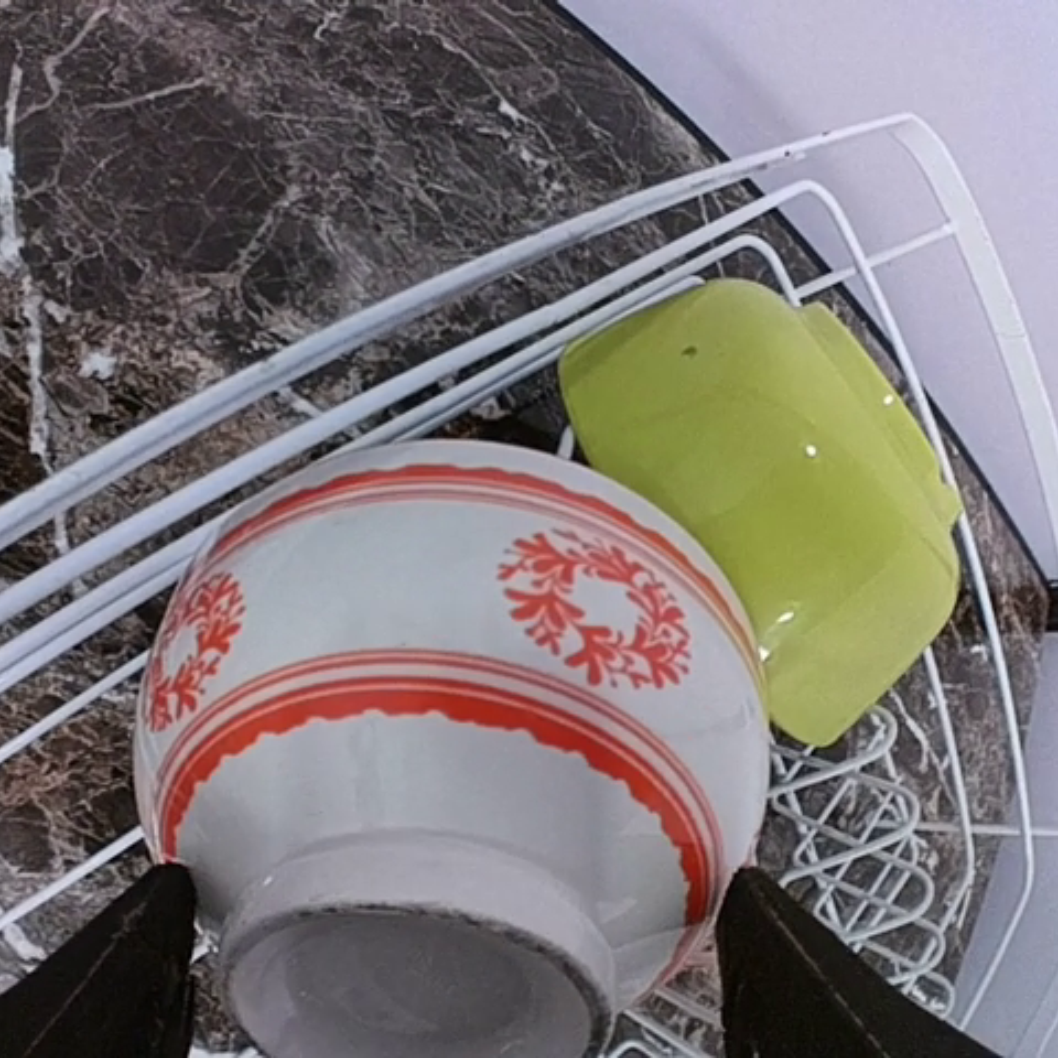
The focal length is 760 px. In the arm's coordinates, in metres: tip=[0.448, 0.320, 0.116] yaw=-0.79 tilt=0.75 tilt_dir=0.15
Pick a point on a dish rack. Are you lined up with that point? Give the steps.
Dish rack: at (860, 865)
Spot straight below the gripper: (457, 914)
Offset right in the image ≈ 0.261 m
Offset up in the image ≈ -0.074 m (measured parallel to the ground, though from here the point appears above the landing spot)
Image right, in the arm's axes = (cos(yaw), sin(yaw)) = (cos(-0.79), sin(-0.79)) = (0.704, -0.710)
Image up, in the arm's axes = (-sin(yaw), cos(yaw)) = (0.710, 0.704)
Move = offset right × image right + offset up × image up = 0.261 × (0.704, -0.710) + (-0.074) × (0.710, 0.704) = (0.131, -0.237) m
New position = tip + move = (0.448, 0.320) + (0.131, -0.237) = (0.579, 0.083) m
Distance to move = √(0.131² + (-0.237)²) = 0.271 m
Lined up (within 0.02 m)? 0.271 ≥ 0.02, so no
